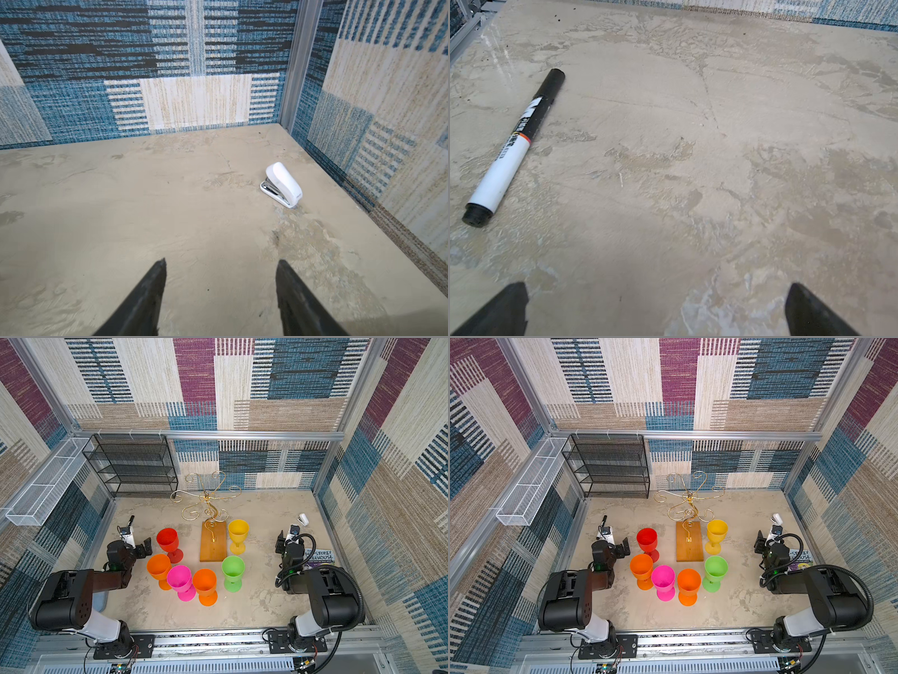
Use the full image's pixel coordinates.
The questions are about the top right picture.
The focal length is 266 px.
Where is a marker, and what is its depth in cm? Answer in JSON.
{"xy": [516, 147], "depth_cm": 19.5}
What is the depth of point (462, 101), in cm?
23.9
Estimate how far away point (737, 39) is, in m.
0.335
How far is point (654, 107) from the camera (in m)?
0.251
